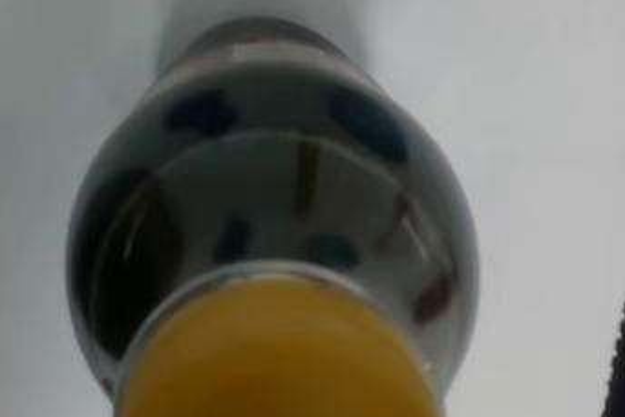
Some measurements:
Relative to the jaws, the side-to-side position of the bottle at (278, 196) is 13 millimeters to the right.
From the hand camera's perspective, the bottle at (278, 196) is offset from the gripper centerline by 5 millimeters up.
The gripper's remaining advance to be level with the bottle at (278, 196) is 28 millimeters.
